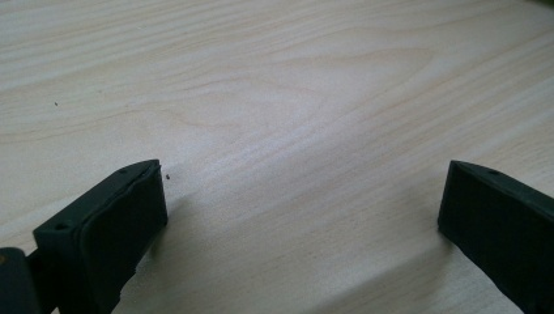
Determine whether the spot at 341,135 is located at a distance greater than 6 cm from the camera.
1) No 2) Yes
2) Yes
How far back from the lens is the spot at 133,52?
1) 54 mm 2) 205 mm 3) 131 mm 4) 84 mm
3) 131 mm
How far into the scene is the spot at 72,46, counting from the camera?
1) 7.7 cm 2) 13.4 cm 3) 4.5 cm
2) 13.4 cm
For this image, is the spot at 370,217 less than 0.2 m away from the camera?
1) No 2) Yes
2) Yes
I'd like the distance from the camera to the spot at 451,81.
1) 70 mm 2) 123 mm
2) 123 mm
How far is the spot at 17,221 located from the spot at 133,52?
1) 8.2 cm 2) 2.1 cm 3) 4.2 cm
1) 8.2 cm
